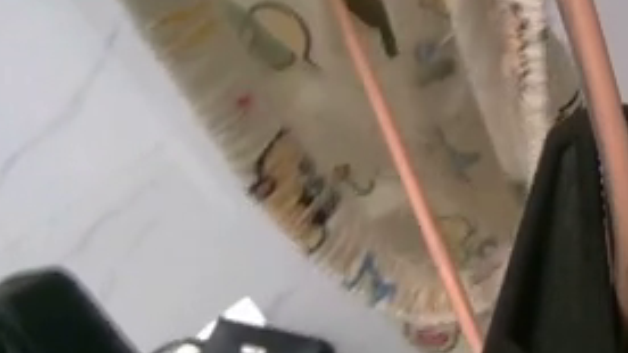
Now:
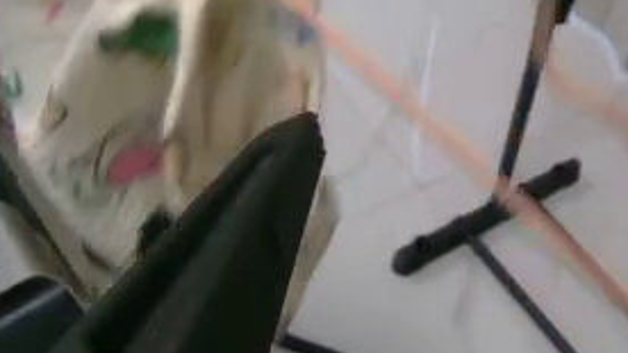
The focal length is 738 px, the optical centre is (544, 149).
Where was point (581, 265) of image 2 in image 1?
out of view
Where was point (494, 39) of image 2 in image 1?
out of view
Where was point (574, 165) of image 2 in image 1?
out of view
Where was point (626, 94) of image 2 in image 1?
out of view
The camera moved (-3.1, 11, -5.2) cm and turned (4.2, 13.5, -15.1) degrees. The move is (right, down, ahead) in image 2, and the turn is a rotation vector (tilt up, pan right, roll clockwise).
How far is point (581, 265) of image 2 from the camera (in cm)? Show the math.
Same point in image 1: out of view, so can't triangulate
Depth by eye ≈ 128.8 cm
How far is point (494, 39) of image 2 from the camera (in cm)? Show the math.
Same point in image 1: out of view, so can't triangulate
Depth by eye ≈ 161.3 cm
